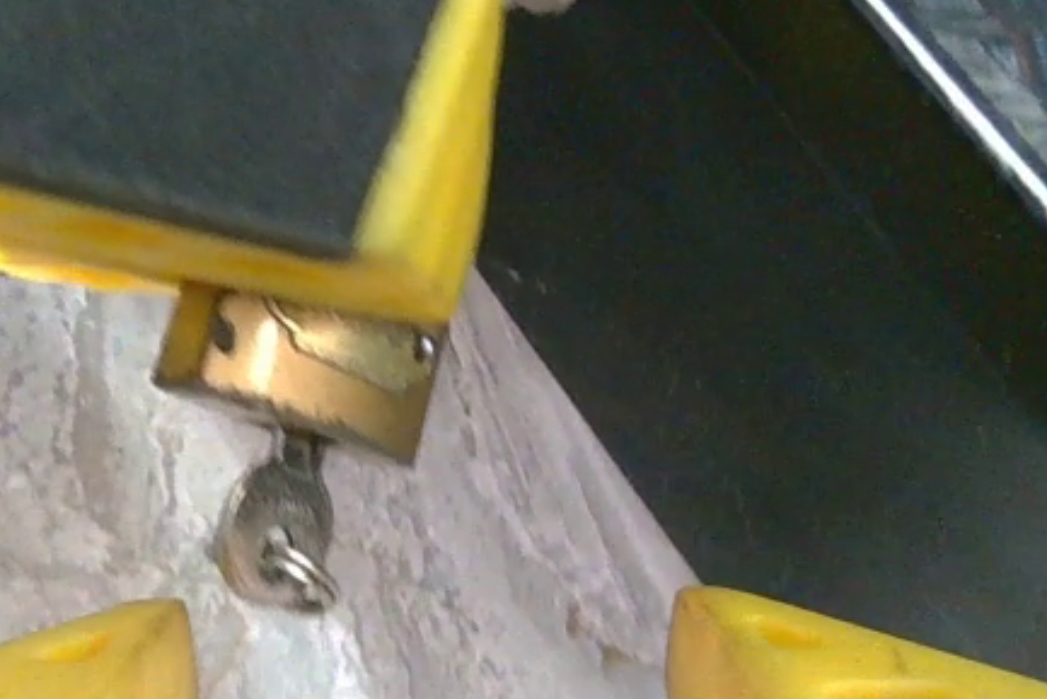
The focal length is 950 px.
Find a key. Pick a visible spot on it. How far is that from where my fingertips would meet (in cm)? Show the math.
Where the fingertips would meet: at (434, 641), depth ≈ 9.3 cm
Key: at (279, 513), depth ≈ 9.2 cm
Forward = object depth − fingertip depth = 9.2 − 9.3 = -0.1 cm
Right of the fingertips ≈ -1.5 cm
Down from the fingertips ≈ -1.3 cm
Straight-line distance = √(forward² + right² + down²) = √((-0.1)² + (-1.5)² + (-1.3)²) = 2.0 cm
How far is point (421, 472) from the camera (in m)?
0.146
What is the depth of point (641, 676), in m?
0.143
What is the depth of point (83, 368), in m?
0.136
